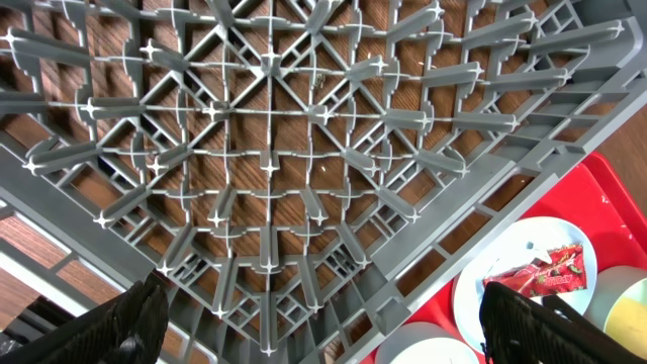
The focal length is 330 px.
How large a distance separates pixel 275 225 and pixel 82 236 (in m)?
0.16

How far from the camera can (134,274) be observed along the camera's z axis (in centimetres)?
27.9

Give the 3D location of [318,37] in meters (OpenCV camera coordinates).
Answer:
(-0.005, -0.126, 0.286)

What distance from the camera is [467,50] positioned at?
0.31 metres

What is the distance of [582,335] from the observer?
63 millimetres

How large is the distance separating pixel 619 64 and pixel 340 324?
0.34m

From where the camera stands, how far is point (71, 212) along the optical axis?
271 millimetres

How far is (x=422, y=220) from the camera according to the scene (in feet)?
1.08

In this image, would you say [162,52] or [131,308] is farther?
[162,52]

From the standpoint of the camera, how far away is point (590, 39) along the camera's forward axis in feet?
0.90

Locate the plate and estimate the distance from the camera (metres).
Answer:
(505, 252), 0.371 metres

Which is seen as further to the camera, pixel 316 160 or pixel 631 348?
pixel 631 348

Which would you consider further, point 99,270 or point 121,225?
point 121,225

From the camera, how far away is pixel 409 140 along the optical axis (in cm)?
32.3

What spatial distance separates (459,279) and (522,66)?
9.16 inches

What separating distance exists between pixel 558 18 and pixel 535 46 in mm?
39

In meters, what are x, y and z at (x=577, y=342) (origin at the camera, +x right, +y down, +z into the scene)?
(0.047, 0.030, 0.060)

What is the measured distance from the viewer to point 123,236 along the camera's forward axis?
0.979ft
